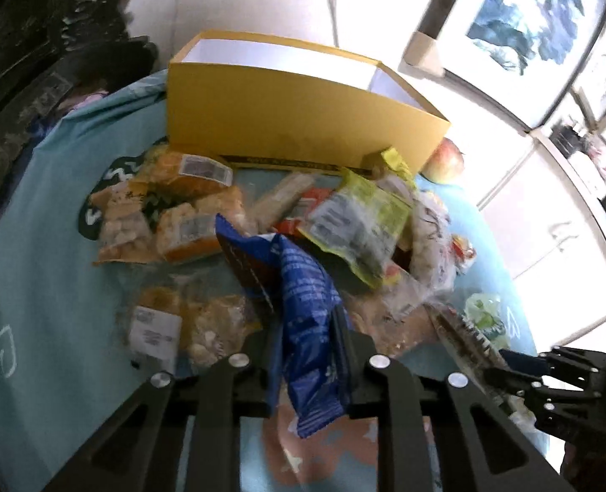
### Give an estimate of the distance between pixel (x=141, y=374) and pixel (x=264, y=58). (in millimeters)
456 mm

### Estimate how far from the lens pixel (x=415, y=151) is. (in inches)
11.6 in

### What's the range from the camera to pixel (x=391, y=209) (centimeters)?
21.7 cm

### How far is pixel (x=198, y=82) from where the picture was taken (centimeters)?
18.3 cm

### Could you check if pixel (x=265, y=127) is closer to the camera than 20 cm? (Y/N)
N

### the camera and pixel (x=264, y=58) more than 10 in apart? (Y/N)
Y

